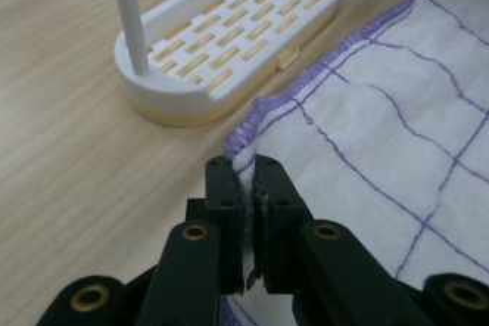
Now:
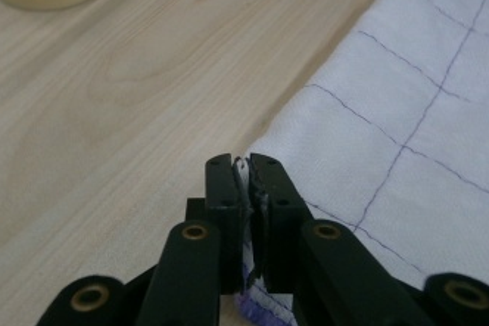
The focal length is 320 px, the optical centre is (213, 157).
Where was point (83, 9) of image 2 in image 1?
[219, 127]
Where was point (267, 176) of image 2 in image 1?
on the gripper
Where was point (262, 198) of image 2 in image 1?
on the gripper
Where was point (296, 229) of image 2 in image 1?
on the gripper
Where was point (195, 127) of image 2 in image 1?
hidden
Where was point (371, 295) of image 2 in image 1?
on the gripper
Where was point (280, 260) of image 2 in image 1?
on the gripper
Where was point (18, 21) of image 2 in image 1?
[157, 138]
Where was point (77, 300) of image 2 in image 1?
on the gripper
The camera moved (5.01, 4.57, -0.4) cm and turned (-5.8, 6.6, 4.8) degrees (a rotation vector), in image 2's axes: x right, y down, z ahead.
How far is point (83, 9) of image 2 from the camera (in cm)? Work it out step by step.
Match in image 1: (219, 127)
Lens distortion: small
With the camera's turn undone = (219, 127) rotated by (5.8, -6.6, -4.8) degrees = (178, 95)
Parallax in x = 178 − 83 = 95 px
Pixels from centre = 178 − 213 = -35 px
Depth = (focal length × move right − pixels from centre × move ahead) / parallax = (320 × 5.01 − (-35) × (-0.4)) / 95 = (1603.2 − 14) / 95 = 1589.2 / 95 = 16.7 cm
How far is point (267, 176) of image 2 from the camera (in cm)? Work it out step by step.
Match in image 1: it moves with the camera, so can't triangulate
Depth by eye ≈ 8.6 cm
